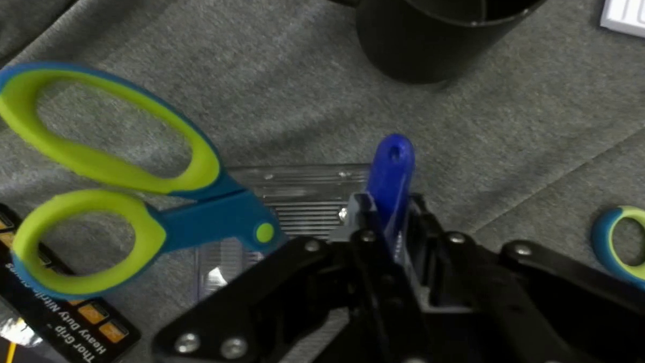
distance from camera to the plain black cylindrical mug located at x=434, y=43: 173 millimeters
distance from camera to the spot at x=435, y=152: 257 millimeters
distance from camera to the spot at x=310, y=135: 260 millimeters
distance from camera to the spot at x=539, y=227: 255 millimeters
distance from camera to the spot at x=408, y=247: 167 millimeters
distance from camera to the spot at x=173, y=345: 81 millimeters
